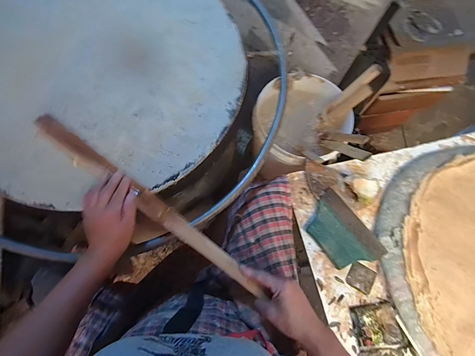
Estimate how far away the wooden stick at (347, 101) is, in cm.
77.1
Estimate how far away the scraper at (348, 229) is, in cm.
65.8
